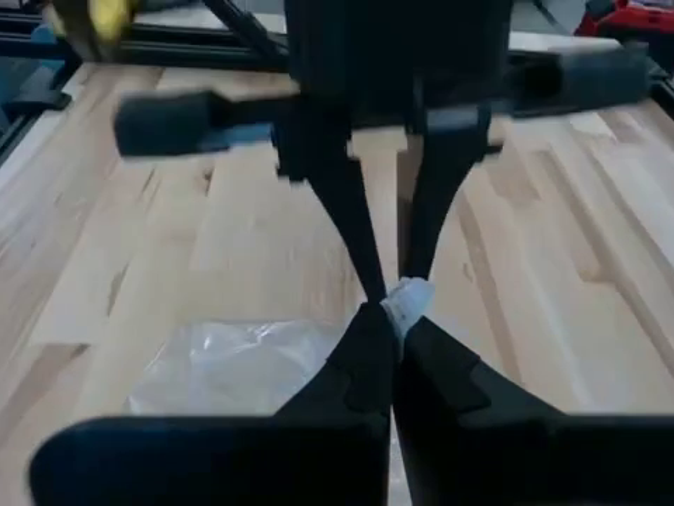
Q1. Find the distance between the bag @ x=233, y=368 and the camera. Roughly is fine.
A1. 290 mm.

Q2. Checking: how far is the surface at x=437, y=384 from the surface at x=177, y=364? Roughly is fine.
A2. 255 mm.

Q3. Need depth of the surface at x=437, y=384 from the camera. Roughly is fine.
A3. 67 mm.

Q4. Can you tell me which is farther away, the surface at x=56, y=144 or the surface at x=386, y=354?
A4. The surface at x=56, y=144.

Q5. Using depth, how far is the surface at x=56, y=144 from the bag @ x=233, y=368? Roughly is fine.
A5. 304 mm.

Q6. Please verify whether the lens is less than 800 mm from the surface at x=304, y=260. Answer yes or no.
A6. Yes.

